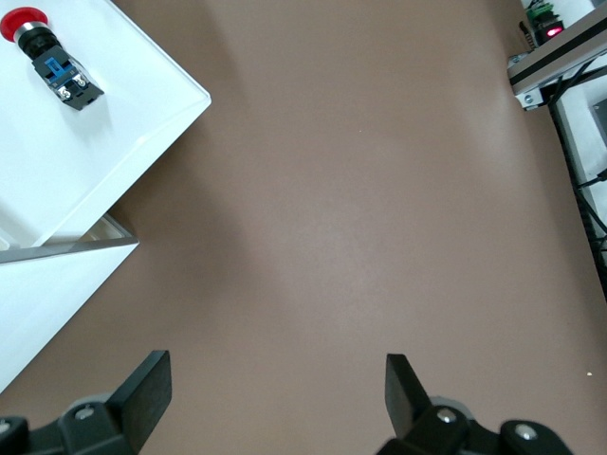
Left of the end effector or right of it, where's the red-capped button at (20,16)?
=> left
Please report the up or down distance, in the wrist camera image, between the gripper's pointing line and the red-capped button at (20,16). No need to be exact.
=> up 22 centimeters
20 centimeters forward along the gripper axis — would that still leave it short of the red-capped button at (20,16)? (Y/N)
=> N
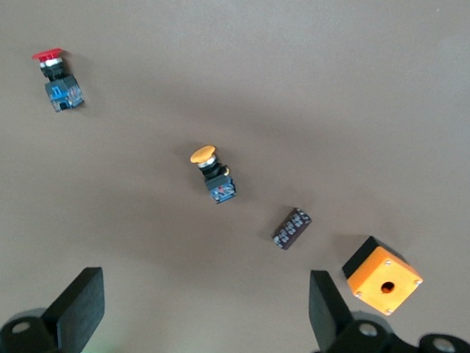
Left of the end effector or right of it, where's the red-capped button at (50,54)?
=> left
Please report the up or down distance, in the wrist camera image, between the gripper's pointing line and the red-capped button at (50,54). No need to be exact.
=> up 15 centimeters
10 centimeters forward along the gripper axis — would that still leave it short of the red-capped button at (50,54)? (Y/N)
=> Y
